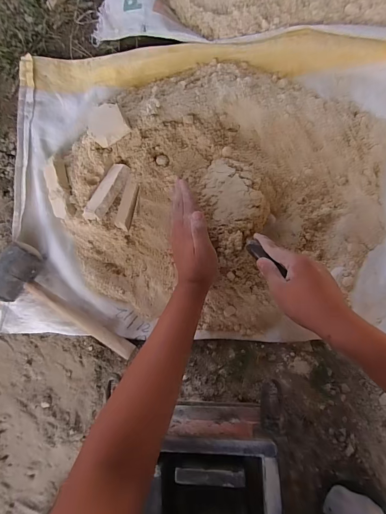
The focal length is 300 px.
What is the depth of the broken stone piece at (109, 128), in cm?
52.2
